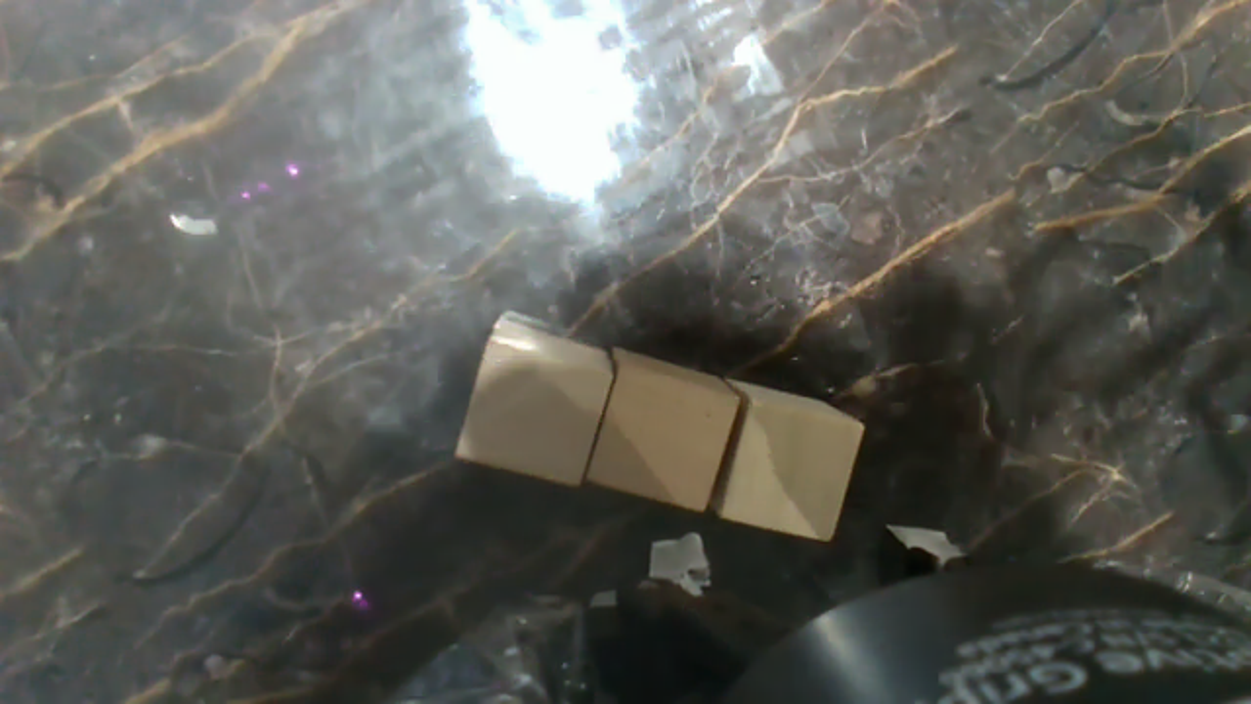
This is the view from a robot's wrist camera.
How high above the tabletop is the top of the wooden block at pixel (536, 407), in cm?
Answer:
3.1
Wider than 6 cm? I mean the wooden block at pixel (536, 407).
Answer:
No.
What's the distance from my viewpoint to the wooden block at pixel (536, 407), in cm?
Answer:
20.2
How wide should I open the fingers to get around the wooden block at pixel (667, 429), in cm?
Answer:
2.9
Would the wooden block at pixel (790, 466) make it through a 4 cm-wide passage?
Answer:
Yes.
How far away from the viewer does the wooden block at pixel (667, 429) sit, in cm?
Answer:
20.7
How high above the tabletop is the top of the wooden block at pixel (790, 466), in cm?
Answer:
3.0
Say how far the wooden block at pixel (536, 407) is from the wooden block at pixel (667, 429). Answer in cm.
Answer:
3.1
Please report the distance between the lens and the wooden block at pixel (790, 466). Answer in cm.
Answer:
21.1
